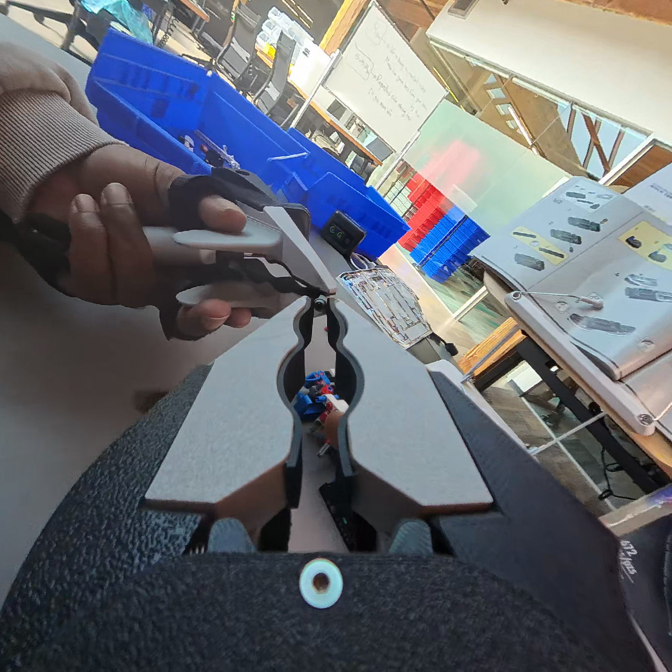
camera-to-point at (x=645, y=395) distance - 1.3 feet
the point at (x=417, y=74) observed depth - 9.3 feet
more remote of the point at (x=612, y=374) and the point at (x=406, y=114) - The point at (x=406, y=114)
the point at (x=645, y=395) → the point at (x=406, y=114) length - 10.6 feet
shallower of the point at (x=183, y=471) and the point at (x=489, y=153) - The point at (x=183, y=471)
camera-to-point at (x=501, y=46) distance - 14.5 feet
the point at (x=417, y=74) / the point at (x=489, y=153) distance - 7.1 feet
